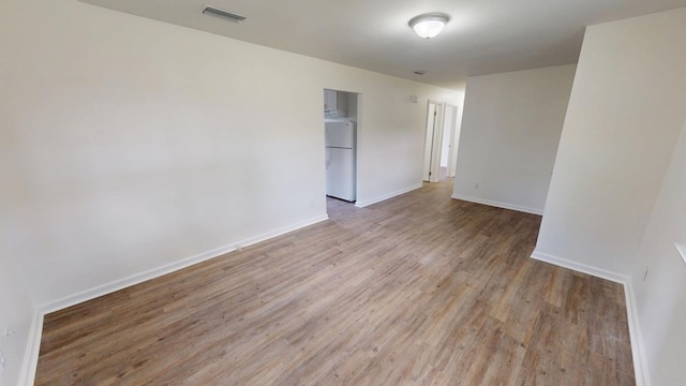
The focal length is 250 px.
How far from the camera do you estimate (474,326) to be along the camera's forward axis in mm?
1940

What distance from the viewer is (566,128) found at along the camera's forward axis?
8.30 ft

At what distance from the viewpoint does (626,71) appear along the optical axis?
2.21 m

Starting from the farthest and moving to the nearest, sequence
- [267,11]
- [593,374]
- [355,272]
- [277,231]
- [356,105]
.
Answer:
[356,105] > [277,231] > [355,272] > [267,11] > [593,374]

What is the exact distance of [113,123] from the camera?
6.99ft

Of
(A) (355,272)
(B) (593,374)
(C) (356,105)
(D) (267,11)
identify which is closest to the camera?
(B) (593,374)

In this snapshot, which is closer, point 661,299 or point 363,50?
point 661,299

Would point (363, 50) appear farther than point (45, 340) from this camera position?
Yes

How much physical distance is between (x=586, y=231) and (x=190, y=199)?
4.12 meters

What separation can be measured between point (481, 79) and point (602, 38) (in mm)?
2403

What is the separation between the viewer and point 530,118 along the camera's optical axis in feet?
13.8

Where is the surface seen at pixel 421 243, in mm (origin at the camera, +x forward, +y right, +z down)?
(3287, 1021, 660)

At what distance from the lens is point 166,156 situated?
244cm

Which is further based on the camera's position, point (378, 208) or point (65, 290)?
point (378, 208)

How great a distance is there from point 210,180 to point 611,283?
4.21m

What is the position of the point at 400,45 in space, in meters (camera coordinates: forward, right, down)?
(2.87, 0.65, -1.67)

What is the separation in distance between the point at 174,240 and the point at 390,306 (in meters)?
2.26

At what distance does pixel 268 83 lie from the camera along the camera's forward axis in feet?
9.96

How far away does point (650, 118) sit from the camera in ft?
7.09

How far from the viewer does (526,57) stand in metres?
3.33

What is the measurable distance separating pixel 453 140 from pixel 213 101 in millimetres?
6457

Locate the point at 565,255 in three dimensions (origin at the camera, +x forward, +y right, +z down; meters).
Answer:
(2.76, 2.42, 0.68)

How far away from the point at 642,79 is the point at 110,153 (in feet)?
15.0
